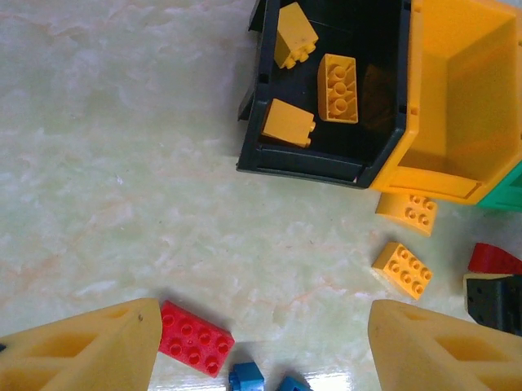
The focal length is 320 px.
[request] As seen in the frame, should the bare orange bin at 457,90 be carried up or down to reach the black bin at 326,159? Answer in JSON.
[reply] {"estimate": "down"}
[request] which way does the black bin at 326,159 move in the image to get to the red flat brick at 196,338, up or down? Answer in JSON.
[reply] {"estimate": "down"}
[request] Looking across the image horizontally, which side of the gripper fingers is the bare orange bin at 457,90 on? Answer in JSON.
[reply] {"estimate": "right"}
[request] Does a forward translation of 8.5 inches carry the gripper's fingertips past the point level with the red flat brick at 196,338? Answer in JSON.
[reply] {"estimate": true}
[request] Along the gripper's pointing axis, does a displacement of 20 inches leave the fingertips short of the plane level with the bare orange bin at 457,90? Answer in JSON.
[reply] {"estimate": false}
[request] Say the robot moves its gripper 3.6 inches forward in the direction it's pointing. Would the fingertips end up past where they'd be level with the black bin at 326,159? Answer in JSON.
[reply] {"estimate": false}
